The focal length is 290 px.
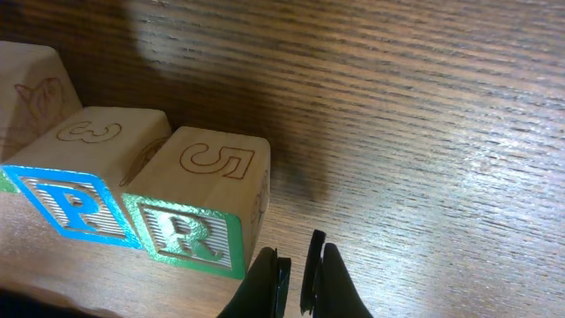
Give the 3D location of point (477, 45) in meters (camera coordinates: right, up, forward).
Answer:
(0.042, 0.024, 0.061)

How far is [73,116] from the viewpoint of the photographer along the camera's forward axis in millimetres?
86

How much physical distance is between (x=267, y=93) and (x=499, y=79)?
55mm

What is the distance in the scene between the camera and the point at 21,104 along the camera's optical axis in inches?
2.86

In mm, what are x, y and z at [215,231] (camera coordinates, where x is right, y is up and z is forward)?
(-16, -18, 70)

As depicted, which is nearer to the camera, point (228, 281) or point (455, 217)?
point (455, 217)

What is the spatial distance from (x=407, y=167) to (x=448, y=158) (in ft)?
0.035

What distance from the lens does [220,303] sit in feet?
0.561

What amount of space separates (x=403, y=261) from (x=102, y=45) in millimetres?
125

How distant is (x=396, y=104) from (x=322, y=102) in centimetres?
1.9

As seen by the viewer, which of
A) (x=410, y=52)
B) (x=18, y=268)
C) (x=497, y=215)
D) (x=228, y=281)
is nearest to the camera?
(x=410, y=52)

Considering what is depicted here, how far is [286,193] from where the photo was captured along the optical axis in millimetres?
101

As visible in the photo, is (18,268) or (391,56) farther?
(18,268)

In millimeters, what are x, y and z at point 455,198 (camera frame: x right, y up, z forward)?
(54, -12, 87)

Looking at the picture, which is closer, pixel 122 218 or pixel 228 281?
pixel 122 218

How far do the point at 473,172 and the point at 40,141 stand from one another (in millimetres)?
119

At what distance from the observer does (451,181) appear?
0.084 metres

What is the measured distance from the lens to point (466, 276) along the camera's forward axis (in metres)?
0.110

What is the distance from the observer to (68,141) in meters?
0.076

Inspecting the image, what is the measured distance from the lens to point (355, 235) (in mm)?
107

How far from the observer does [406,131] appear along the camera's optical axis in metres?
0.077

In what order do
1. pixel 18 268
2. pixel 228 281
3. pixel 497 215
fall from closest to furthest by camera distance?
1. pixel 497 215
2. pixel 228 281
3. pixel 18 268

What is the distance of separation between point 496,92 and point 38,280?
0.291 m
